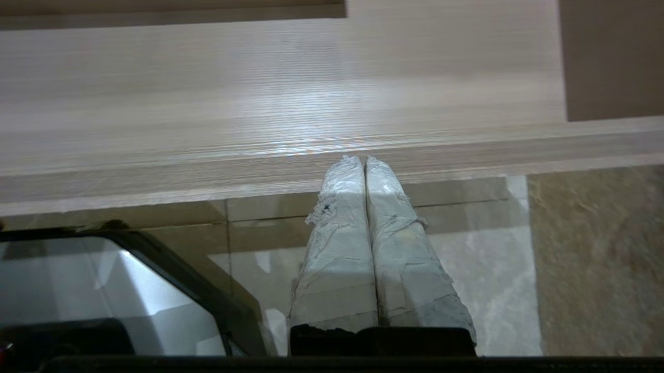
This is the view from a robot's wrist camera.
### What's the depth of the surface at (28, 248) in this frame? Report lengths in centimetres.
36.3

### How much distance lies between the surface at (28, 248) and the surface at (169, 295), point to point? Report lengths in centimetres.
15.8

### How far does the camera sit from the surface at (519, 70)? Report lengths in centimetres.
38.9

### Can you measure the surface at (545, 133) to the surface at (24, 25)? Report lengths in centimetres.
57.3

### The surface at (58, 315) — depth? Report lengths in centimetres.
35.7

